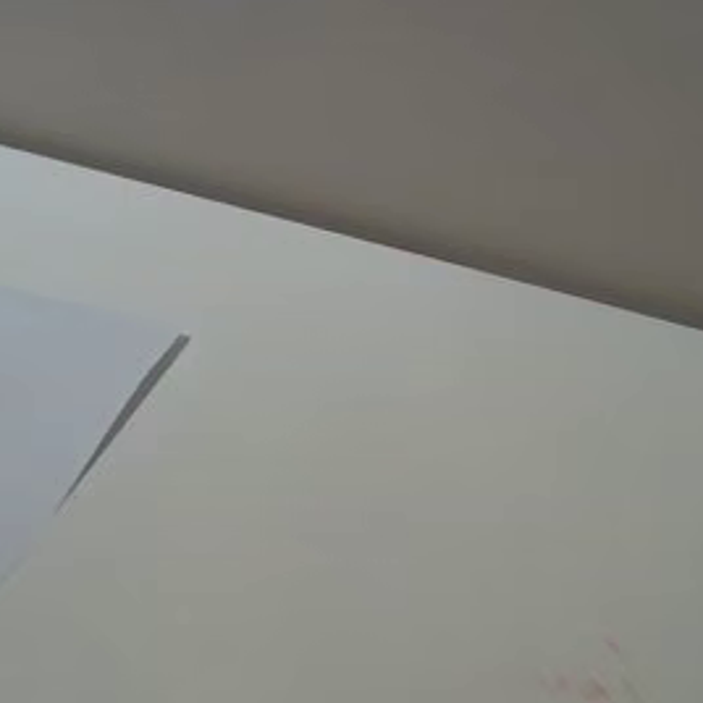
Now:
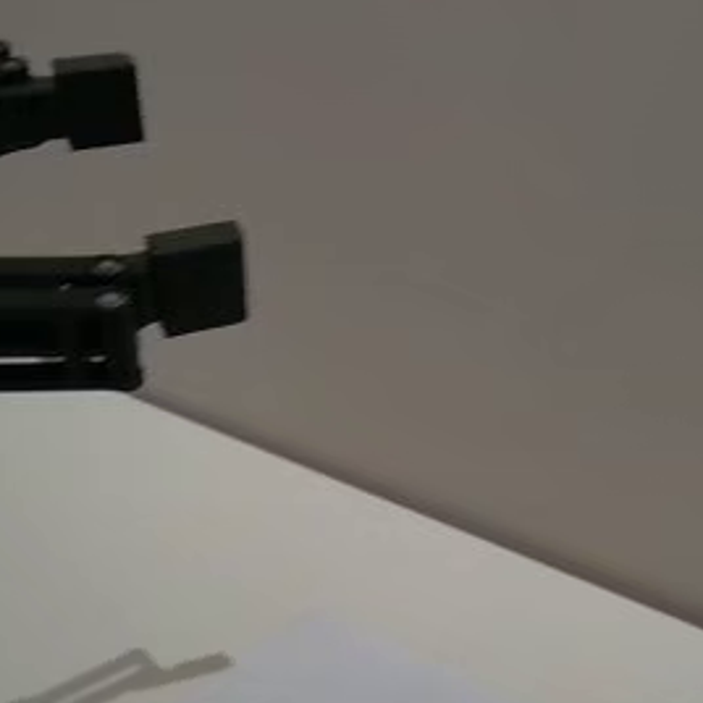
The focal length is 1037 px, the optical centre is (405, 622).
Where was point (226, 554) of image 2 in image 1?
out of view
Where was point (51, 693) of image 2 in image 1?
out of view
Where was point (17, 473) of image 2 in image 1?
out of view
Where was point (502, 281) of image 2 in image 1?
out of view
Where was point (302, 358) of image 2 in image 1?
out of view
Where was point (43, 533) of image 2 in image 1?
out of view
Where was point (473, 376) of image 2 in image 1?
out of view
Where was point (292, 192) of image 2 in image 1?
out of view
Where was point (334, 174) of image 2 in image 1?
out of view
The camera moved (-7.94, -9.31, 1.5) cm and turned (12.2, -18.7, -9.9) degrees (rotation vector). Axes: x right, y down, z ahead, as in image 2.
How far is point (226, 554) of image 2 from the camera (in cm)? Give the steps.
Same point in image 1: out of view, so can't triangulate
Estimated depth ≈ 45.1 cm
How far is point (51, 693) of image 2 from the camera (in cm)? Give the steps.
Same point in image 1: out of view, so can't triangulate
Estimated depth ≈ 37.7 cm
